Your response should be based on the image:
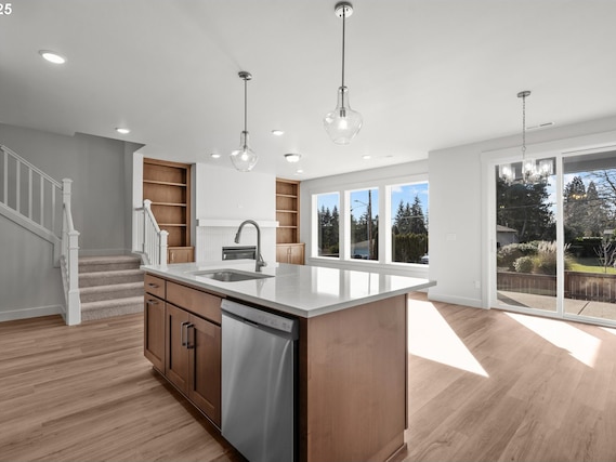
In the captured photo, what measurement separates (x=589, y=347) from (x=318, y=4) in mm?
3947

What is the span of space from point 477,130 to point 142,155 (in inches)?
210

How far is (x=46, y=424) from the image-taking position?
6.65ft

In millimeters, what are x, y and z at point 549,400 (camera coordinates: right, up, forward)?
(1663, -1170, 2309)

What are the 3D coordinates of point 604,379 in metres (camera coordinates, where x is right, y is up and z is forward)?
(2.33, -1.16, 2.63)

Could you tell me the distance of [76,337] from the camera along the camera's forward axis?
367 cm

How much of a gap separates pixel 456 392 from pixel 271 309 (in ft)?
5.73

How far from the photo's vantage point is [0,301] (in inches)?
166

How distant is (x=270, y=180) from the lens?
7783mm

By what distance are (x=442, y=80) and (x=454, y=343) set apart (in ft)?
8.45

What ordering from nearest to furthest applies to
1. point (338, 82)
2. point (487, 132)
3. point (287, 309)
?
point (287, 309)
point (338, 82)
point (487, 132)

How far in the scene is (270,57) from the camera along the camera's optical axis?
2.63m

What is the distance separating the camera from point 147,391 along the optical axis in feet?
8.02

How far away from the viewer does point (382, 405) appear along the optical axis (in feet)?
5.41

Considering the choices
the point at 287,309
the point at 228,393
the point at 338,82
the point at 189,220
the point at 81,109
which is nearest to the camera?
the point at 287,309

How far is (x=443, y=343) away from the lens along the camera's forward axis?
3.48 m

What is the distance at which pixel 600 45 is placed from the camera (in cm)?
245

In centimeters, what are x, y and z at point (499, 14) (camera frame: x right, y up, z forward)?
(120, 135, 210)

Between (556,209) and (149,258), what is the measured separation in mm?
5943

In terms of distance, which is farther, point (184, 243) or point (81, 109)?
point (184, 243)

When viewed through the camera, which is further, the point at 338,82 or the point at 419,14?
the point at 338,82

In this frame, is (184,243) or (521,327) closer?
(521,327)

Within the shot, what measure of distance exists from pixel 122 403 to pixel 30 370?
3.85 ft
